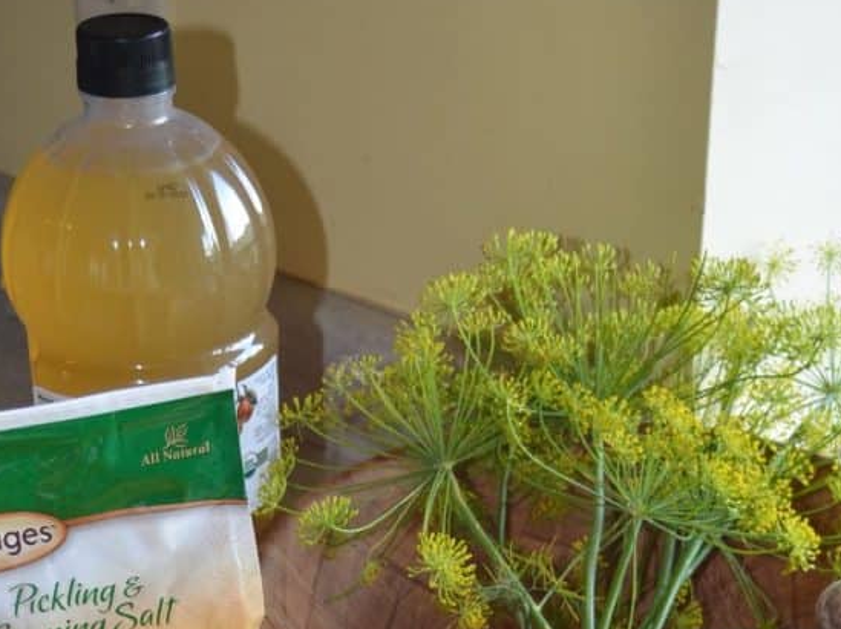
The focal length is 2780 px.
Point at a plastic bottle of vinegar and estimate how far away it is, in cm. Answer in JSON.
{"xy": [143, 242], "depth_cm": 119.1}
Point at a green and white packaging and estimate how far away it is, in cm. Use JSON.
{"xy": [63, 534], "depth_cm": 106.2}
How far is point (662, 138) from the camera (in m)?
1.20
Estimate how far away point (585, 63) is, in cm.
121.0
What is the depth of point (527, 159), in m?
1.26
